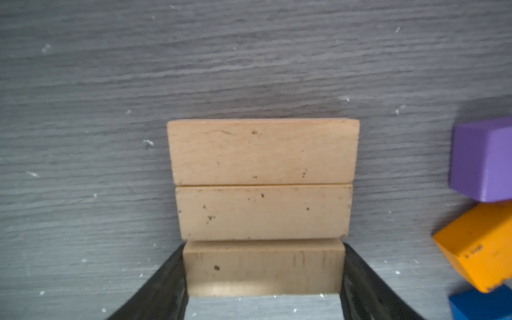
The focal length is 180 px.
Prompt: If the camera panned right, would the yellow brick at (473, 241)'s distance from the centre of the view grow?
Response: no

Prompt: Suppose this picture is shown in a mirrored, selfie-style preview. Does the plain tan block at (226, 151) appear on the left or right side of the yellow brick at (473, 241)?
Response: right

Prompt: If someone viewed this photo upside down, would the plain tan block at (226, 151) look higher than the yellow brick at (473, 241) to them?
Response: no

